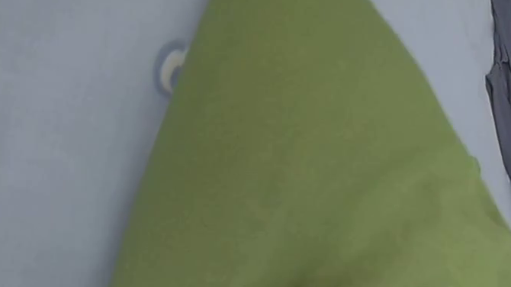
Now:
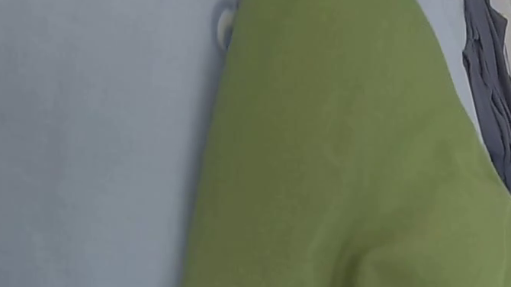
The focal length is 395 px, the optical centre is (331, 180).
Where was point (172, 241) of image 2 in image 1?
[96, 281]
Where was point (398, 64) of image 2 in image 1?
[363, 102]
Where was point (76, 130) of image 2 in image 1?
[4, 177]
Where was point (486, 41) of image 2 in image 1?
out of view
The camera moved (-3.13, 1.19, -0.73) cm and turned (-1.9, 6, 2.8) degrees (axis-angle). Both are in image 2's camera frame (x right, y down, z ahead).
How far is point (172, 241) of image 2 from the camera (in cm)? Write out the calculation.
Same point in image 1: (96, 281)
Lens distortion: too large to triangulate
Estimated depth: about 9.7 cm
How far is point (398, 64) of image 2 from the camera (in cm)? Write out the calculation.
Same point in image 1: (363, 102)
Lens distortion: small
With the camera's turn undone = (363, 102) rotated by (1.9, -6, -2.8) degrees = (317, 88)
Disparity in x = 317 - 398 = -81 px
Pixels from centre = 317 - 331 = -14 px
Depth = (focal length * move right - pixels from centre * move ahead) / disparity = (395 * (-3.13) - (-14) * (-0.73)) / (-81) = (-1236.35 - 10.22) / (-81) = -1246.57 / (-81) = 15.4 cm
